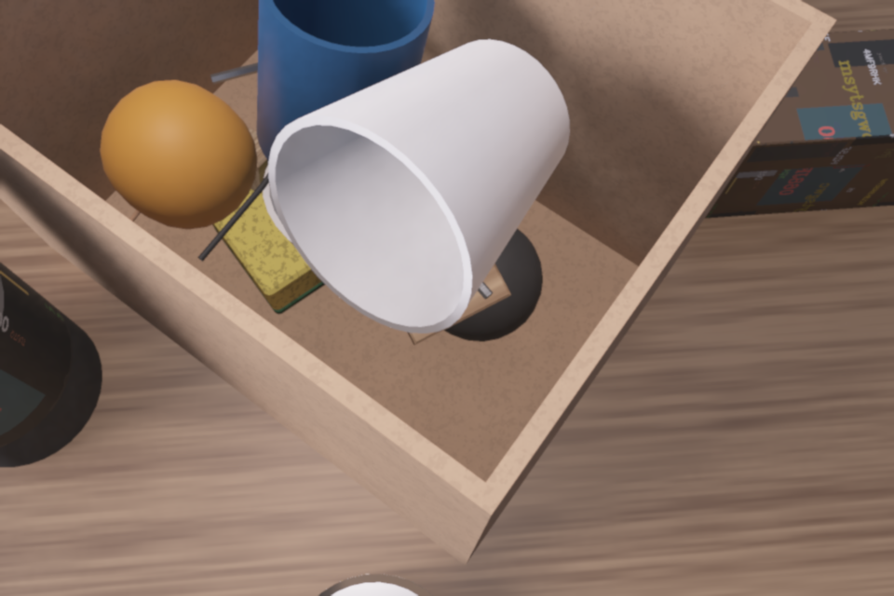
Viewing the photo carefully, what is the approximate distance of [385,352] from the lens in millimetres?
457

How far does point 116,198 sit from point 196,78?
8.6 centimetres

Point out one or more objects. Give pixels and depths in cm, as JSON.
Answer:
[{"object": "cup", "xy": [383, 214], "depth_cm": 32.0}]

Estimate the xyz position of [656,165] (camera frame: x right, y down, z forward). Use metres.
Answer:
(0.100, -0.063, 0.390)

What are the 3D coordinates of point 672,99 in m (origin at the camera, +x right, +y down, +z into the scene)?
(0.095, -0.084, 0.346)

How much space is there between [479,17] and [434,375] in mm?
188

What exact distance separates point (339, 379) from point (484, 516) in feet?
0.179

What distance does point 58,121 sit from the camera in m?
0.421

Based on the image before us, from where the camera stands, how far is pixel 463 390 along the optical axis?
0.450m

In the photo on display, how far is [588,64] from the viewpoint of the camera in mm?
363

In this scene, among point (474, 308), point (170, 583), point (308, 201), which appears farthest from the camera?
point (170, 583)

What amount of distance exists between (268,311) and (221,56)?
0.164 metres

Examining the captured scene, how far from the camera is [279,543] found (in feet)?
1.387

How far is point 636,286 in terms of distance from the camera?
0.783ft

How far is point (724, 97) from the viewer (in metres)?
0.327

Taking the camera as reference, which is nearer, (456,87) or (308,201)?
(456,87)

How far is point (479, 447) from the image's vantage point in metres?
0.439

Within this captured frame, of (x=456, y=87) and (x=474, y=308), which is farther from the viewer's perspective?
(x=474, y=308)
